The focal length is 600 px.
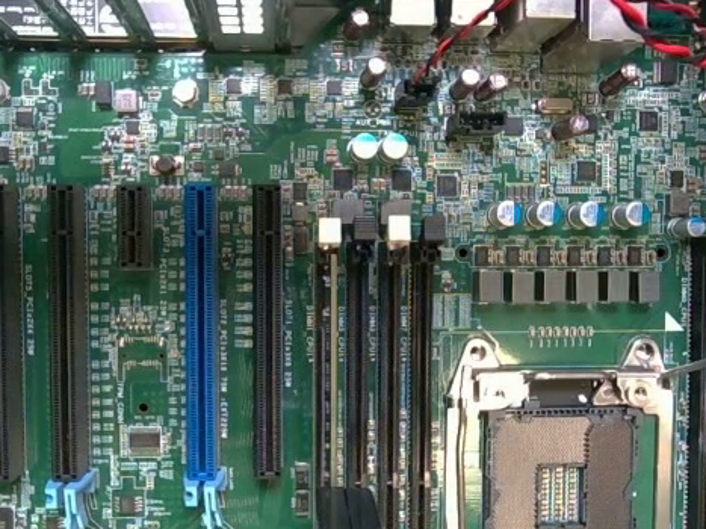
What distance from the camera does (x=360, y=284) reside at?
19.1cm

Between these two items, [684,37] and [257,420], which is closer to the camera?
[257,420]

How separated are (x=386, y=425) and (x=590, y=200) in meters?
0.100

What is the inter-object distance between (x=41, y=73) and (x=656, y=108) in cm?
20.0

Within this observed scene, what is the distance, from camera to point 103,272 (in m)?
0.183

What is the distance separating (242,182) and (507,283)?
0.091 m

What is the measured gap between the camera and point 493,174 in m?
0.199

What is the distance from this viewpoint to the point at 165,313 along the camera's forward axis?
18.5 centimetres

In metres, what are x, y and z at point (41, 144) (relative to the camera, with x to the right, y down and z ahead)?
(-0.098, -0.038, 0.179)

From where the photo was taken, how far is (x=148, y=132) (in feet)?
0.606

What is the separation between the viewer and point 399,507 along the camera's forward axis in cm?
19.3

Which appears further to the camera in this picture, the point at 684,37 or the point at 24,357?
the point at 684,37

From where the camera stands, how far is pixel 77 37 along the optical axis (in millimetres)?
174

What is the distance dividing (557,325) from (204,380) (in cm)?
11.6

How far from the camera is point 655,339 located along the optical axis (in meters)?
0.206

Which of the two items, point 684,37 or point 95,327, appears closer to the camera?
point 95,327

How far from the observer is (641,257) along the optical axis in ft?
0.675

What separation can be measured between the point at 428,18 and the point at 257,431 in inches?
5.27

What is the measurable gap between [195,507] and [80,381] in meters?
0.055

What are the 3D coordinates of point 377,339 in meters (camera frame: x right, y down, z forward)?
(0.008, 0.024, 0.193)

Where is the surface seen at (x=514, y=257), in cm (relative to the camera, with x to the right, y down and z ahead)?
(5.2, -0.2, 20.0)
